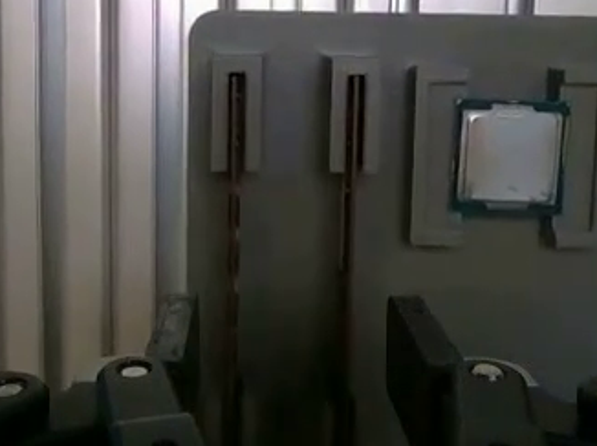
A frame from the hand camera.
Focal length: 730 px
- The square silver processor doesn't move. Which direction in the frame, up or down, does the grey parts holder seen at (293,64) have to travel to reach it?
- Down
- Is the square silver processor too wide to fit in a gripper that opens to 0.02 m? Reply YES or NO.
- YES
- Which direction, right or left, would a robot push the square silver processor to get it to the grey parts holder seen at (293,64)?
- Left
